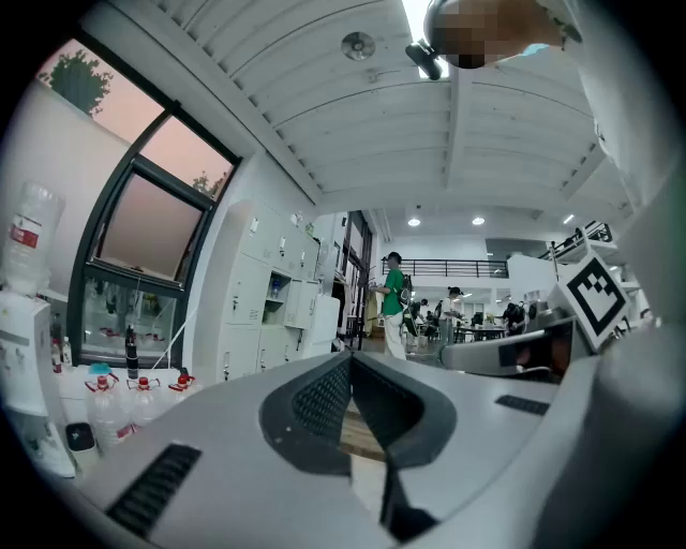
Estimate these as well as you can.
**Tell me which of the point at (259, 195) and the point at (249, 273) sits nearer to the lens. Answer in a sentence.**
When the point at (259, 195) and the point at (249, 273) are compared by distance to the camera, the closer is the point at (249, 273).

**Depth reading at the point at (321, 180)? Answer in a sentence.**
Along the camera's viewing axis, the point at (321, 180) is 2.17 metres out.

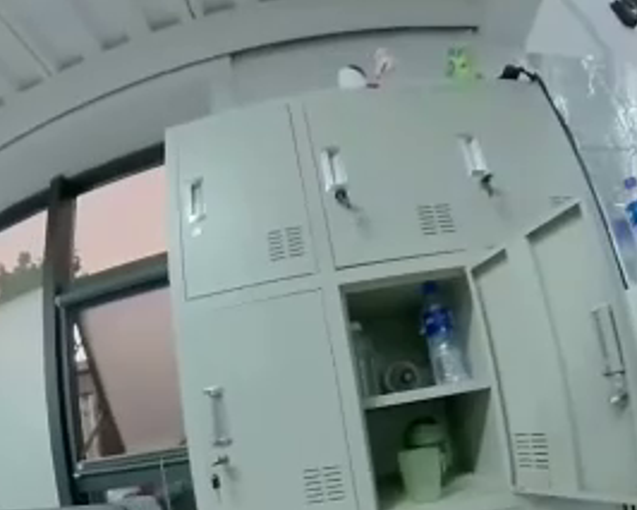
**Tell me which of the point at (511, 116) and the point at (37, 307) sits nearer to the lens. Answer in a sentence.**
When the point at (511, 116) and the point at (37, 307) are compared by distance to the camera, the closer is the point at (511, 116).

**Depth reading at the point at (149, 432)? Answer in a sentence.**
Along the camera's viewing axis, the point at (149, 432) is 1.28 metres out.

